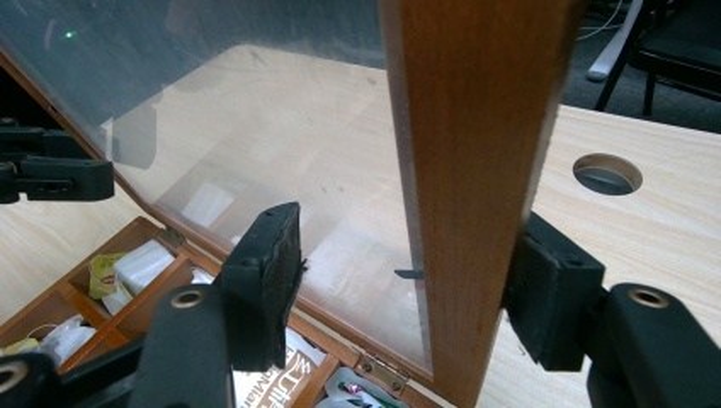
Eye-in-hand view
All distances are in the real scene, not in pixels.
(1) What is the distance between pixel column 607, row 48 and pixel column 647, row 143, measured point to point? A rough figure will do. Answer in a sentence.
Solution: The direct distance between pixel column 607, row 48 and pixel column 647, row 143 works out to 151 centimetres.
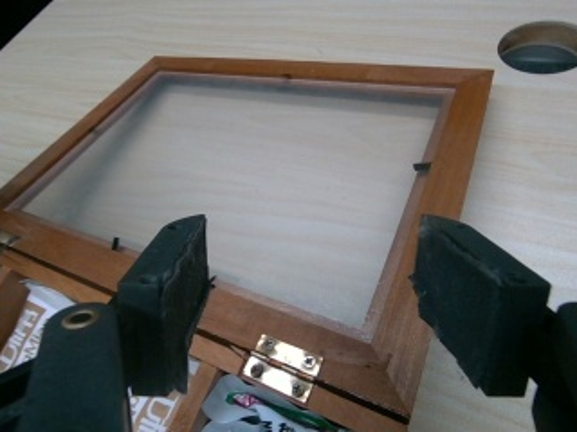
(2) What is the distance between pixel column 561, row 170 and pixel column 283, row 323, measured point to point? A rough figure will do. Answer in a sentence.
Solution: The direct distance between pixel column 561, row 170 and pixel column 283, row 323 works out to 16 centimetres.
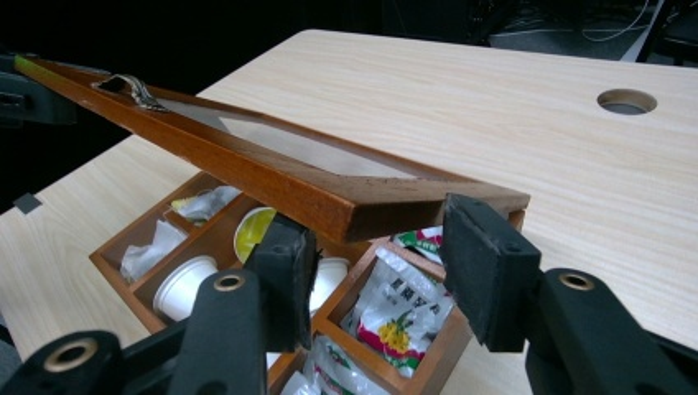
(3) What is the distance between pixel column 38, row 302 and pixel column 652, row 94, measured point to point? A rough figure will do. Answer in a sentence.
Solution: The direct distance between pixel column 38, row 302 and pixel column 652, row 94 works out to 63 centimetres.
